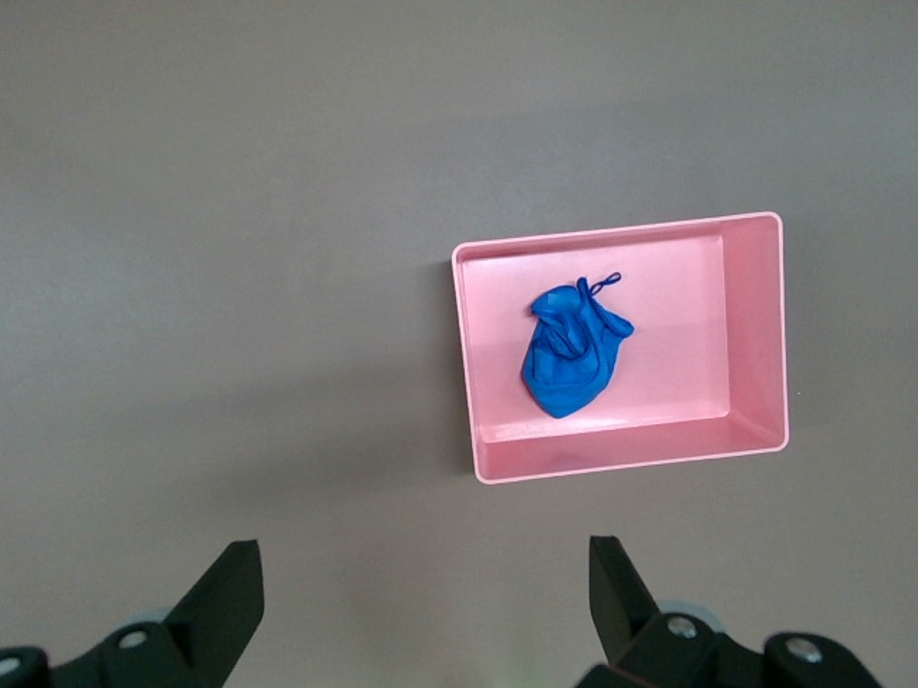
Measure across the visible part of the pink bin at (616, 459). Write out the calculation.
Physical size: about 33.1 cm
Edges: (464, 365), (783, 330)
Apparent size = sqrt((783 - 464)^2 + (365 - 330)^2) = 321 px
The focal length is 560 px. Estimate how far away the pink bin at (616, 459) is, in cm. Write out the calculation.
Depth = focal length * physical size / apparent size = 560 * 33.1 / 321 = 57.7 cm
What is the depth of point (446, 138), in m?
0.605
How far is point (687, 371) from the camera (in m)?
0.642
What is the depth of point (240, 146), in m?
0.602
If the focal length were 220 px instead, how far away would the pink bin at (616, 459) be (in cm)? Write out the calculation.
Depth = focal length * physical size / apparent size = 220 * 33.1 / 321 = 22.7 cm
